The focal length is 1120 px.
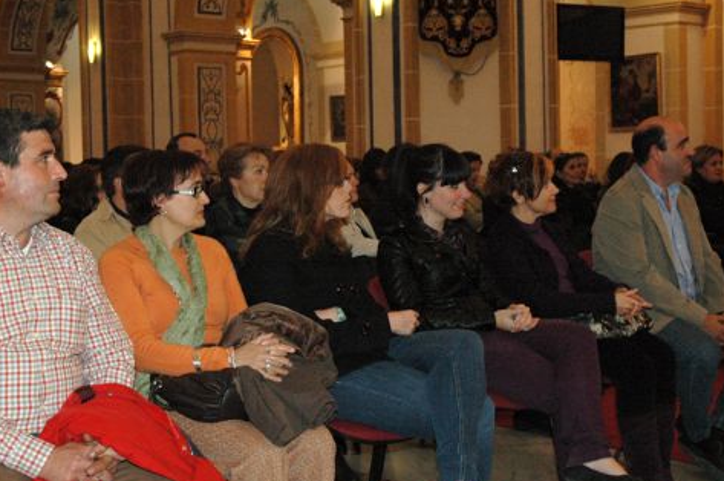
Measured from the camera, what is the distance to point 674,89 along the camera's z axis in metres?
13.3

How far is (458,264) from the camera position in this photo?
13.0ft

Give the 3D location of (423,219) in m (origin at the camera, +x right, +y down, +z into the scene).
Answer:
(0.22, -0.07, 4.01)

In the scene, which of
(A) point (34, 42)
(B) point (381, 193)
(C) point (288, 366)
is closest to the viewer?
(C) point (288, 366)

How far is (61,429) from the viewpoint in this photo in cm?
263

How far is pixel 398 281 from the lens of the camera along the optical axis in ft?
12.8

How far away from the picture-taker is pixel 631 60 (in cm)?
1371

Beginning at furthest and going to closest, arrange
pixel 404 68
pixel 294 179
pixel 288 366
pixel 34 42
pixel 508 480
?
pixel 34 42 → pixel 404 68 → pixel 508 480 → pixel 294 179 → pixel 288 366

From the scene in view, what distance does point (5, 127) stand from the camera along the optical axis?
277 cm

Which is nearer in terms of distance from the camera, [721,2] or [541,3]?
[541,3]

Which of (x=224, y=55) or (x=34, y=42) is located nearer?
(x=224, y=55)

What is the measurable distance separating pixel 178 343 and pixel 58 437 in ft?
2.31

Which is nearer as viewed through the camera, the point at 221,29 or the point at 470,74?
the point at 470,74

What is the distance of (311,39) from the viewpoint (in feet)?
60.1

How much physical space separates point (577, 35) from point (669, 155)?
20.8 ft

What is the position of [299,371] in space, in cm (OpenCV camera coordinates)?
(-18, 37, 319)

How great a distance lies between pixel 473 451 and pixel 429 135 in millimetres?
6972

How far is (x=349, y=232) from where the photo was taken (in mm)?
5456

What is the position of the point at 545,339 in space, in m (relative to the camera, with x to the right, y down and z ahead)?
(0.64, 0.34, 3.93)

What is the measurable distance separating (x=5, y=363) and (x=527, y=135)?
26.5ft

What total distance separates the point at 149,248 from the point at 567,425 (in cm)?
149

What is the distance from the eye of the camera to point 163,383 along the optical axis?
321 centimetres

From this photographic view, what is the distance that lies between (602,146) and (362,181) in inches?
285
